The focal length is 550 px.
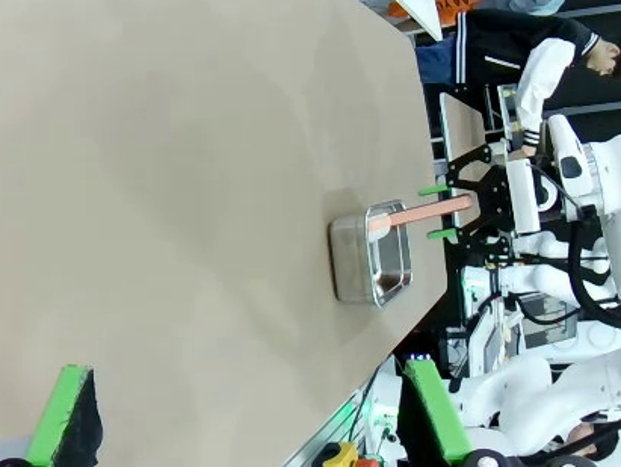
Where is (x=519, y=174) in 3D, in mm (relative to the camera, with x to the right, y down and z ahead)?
(222, -61, 553)

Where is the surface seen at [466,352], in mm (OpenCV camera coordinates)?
(656, 494, 2202)

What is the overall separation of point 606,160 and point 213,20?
45.7 cm

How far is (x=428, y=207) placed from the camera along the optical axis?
0.70m

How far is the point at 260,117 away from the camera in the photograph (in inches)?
22.05

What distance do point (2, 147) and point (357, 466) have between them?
2.704ft

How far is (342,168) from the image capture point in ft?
2.45

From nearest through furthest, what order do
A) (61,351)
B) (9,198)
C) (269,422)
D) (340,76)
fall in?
(9,198) < (61,351) < (269,422) < (340,76)

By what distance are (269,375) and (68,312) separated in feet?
0.85

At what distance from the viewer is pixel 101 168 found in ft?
1.17

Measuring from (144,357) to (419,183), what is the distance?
2.764 ft

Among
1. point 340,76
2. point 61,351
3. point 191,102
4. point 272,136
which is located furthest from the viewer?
point 340,76

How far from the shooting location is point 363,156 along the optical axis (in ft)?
2.73

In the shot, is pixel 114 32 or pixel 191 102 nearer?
pixel 114 32

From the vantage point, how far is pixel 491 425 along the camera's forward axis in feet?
3.62

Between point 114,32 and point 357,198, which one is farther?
point 357,198

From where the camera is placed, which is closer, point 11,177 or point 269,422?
point 11,177

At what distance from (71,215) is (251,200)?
0.22 meters

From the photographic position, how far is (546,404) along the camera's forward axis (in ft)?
3.18

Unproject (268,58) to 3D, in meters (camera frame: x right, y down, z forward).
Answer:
(-0.044, -0.194, 0.585)

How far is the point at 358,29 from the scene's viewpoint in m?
0.88

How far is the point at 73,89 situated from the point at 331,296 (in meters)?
0.42

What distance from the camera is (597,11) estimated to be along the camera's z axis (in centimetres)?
400.8
